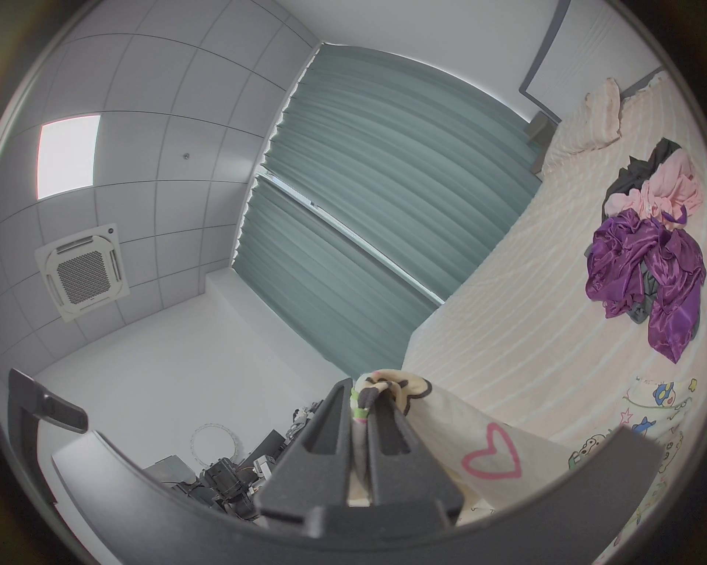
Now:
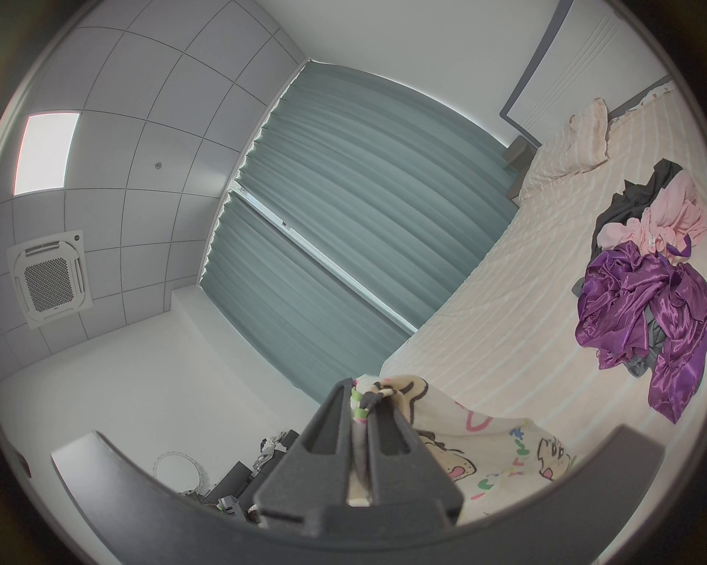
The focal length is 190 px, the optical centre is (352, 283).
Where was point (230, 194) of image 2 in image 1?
[257, 179]
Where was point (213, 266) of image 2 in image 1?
[244, 248]
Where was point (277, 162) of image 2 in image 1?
[301, 145]
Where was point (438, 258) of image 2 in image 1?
[464, 232]
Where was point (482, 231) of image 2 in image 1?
[507, 205]
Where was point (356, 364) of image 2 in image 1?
[385, 337]
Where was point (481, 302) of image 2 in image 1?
[506, 271]
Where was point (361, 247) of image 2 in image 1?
[389, 222]
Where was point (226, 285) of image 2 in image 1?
[258, 266]
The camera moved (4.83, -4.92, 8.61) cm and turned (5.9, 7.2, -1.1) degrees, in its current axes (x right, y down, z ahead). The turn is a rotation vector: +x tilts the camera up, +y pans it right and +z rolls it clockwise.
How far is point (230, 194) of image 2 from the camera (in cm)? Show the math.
In image 1: (257, 179)
Lens distortion: too large to triangulate
Depth ≈ 193.5 cm
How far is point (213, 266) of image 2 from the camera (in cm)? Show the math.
In image 1: (244, 248)
Lens distortion: too large to triangulate
Depth ≈ 225.0 cm
